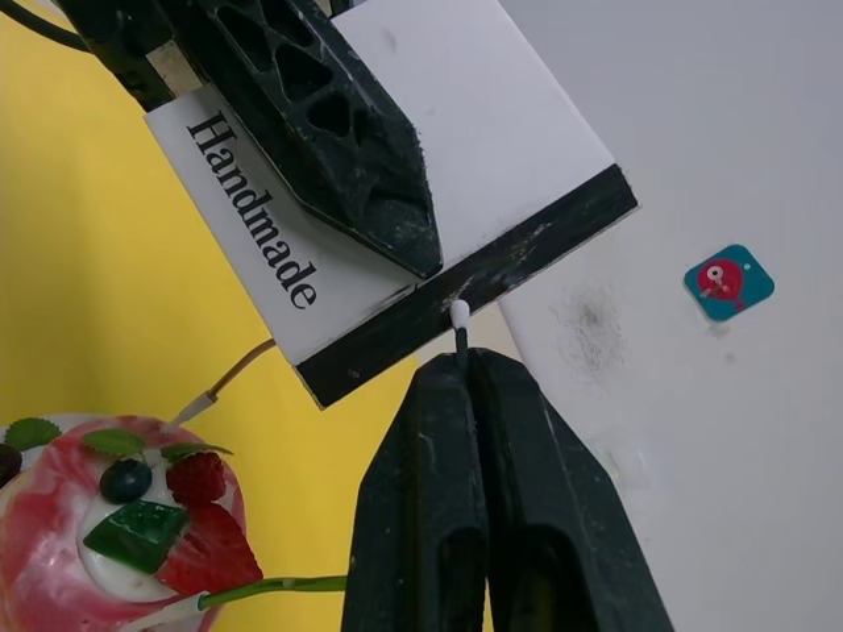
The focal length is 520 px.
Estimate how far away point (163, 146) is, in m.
0.113
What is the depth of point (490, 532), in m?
0.063
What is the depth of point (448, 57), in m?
0.121
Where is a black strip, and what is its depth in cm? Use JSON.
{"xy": [598, 203], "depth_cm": 11.7}
